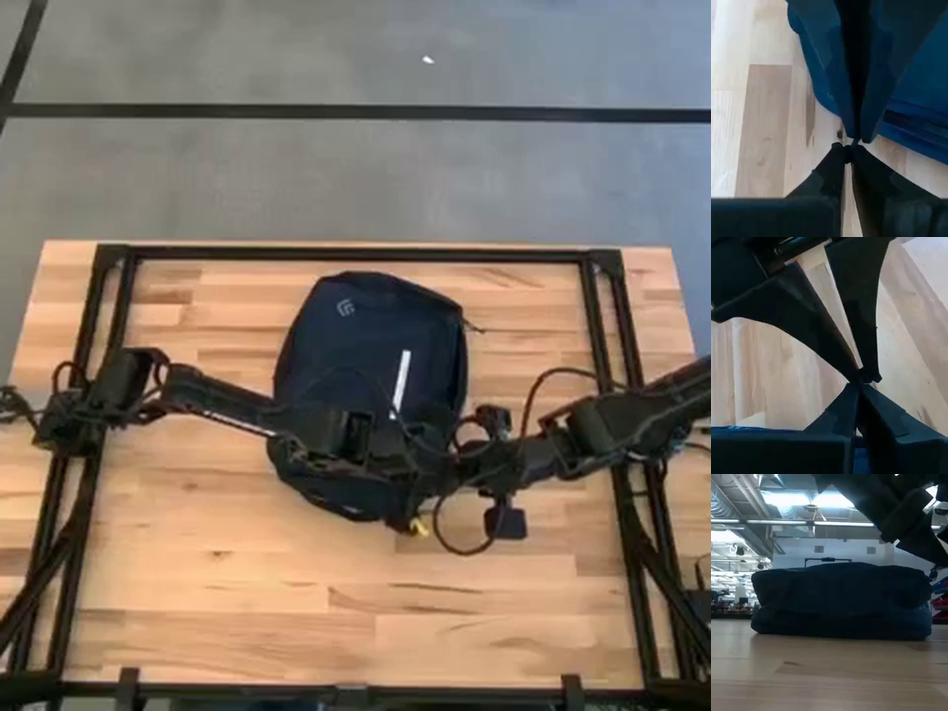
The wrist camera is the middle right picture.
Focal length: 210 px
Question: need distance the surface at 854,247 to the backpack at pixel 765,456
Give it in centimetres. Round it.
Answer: The distance is about 6 centimetres.

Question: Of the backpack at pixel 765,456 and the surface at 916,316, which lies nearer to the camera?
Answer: Looks like the backpack at pixel 765,456.

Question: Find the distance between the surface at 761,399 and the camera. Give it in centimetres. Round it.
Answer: Estimated at 25 centimetres.

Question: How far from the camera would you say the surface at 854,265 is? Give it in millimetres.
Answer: Depth: 72 millimetres.

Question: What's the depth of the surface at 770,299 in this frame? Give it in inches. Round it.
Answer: 3 inches or so.

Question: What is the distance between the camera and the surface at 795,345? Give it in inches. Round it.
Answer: That's 11 inches.

